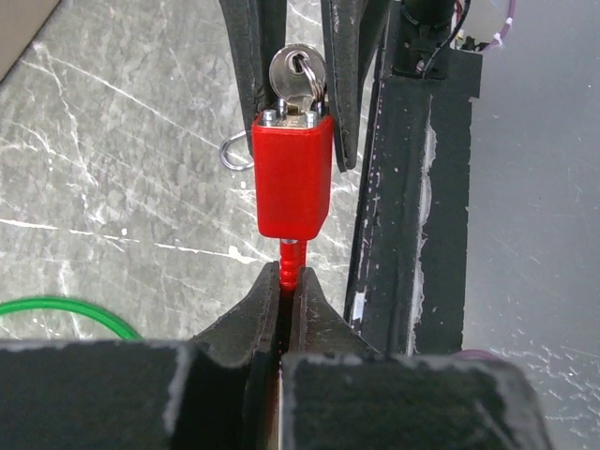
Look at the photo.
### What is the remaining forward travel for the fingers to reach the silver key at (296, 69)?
Roughly 1.2 cm.

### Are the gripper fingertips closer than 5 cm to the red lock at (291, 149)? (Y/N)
N.

